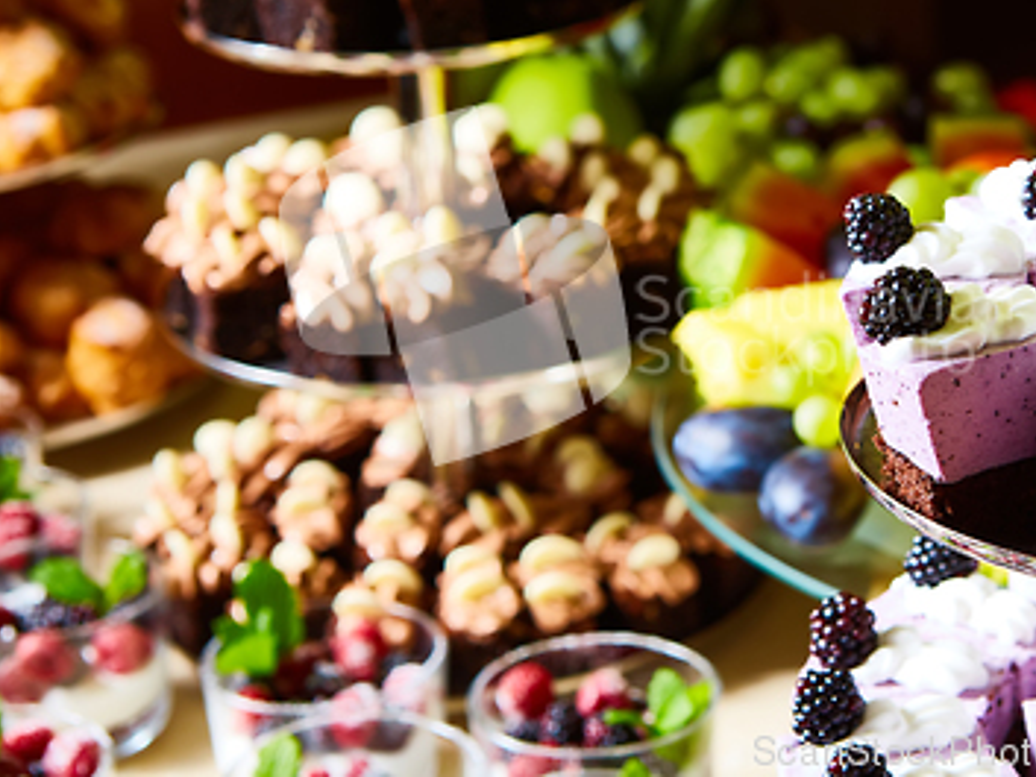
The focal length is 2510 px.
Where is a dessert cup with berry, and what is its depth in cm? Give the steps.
Pixel: (315, 661)
Edge pixels: (201, 672), (447, 646)
Size in pixels = sqrt((447 - 201)**2 + (672 - 646)**2) = 247 px
Actual size ~ 7.0 cm
Distance = focal length * actual size / size in pixels = 2510 * 7.0 / 247 = 71.1 cm
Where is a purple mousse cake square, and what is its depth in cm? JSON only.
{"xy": [969, 403], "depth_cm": 54.2}
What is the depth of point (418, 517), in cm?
75.7
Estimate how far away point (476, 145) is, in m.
0.79
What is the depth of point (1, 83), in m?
0.89
